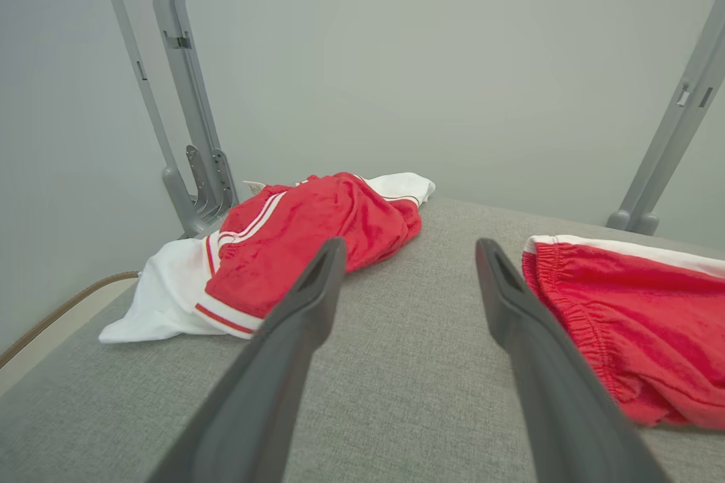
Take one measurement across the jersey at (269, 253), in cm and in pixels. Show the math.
Physical size ≈ 33.4 cm
Endpoints: (116, 343), (409, 172)
Size in pixels = √((409 - 116)² + (343 - 172)²) = 339 px
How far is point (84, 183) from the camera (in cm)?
52.0
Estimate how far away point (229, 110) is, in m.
0.70
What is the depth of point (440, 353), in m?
0.23
